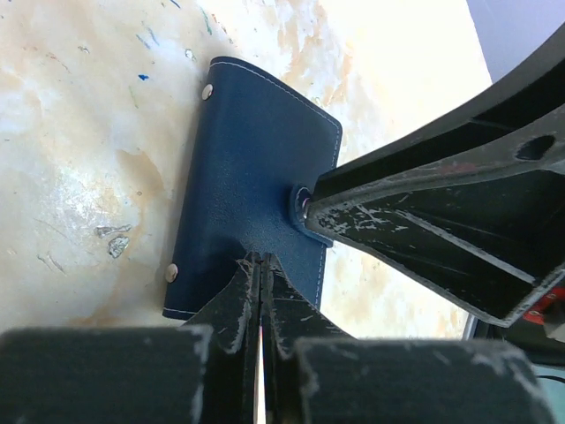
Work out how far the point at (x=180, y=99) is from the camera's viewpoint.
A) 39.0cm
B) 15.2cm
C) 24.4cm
B)
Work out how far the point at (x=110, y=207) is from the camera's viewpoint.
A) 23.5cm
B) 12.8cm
B)
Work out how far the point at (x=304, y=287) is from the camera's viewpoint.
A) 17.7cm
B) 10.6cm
A)
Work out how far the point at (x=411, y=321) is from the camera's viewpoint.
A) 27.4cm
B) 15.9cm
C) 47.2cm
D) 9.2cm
A)
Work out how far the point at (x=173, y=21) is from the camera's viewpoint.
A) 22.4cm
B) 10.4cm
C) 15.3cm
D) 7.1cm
C)
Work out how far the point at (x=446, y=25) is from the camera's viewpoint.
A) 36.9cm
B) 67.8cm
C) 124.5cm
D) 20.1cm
A)
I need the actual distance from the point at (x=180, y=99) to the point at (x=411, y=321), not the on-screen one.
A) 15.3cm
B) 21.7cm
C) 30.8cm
B)
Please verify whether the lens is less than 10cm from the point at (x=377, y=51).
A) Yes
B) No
B)
